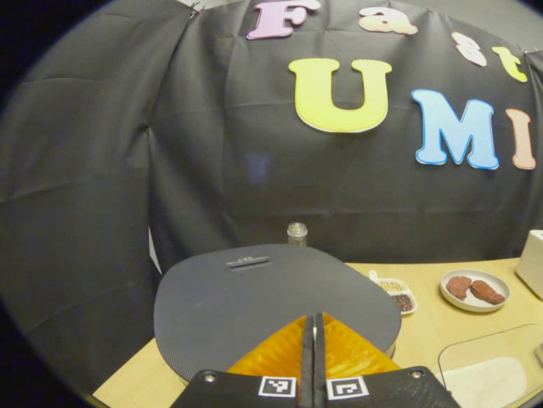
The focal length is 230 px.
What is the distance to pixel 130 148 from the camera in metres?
0.717

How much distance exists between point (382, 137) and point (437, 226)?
410 millimetres

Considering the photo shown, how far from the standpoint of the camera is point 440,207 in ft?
2.027

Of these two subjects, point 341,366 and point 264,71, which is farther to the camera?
point 264,71

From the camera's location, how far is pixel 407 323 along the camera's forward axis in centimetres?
34.0

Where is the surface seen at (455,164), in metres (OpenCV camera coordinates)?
(0.632, -0.168, 0.579)

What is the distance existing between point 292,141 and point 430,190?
0.507 metres

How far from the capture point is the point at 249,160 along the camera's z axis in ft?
2.452

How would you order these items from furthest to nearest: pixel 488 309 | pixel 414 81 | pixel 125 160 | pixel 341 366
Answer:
pixel 125 160
pixel 414 81
pixel 488 309
pixel 341 366

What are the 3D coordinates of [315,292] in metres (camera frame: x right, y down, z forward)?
(0.040, 0.100, 0.203)

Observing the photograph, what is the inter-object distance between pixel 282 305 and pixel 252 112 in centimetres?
71.7

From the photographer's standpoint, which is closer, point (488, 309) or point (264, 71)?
point (488, 309)

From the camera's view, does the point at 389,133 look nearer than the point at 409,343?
No

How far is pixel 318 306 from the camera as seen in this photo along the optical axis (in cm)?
18.2

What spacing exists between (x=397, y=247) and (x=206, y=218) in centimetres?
70.9

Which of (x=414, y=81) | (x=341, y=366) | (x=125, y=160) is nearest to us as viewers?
(x=341, y=366)

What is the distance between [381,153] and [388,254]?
15.68 inches

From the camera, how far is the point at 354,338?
10.4 centimetres

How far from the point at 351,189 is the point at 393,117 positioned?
0.318m

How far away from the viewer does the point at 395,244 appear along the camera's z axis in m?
0.679

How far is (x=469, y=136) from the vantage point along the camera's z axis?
54.3cm

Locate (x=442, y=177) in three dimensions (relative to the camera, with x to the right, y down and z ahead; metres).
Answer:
(0.579, -0.110, 0.600)

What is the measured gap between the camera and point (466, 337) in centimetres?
23.8
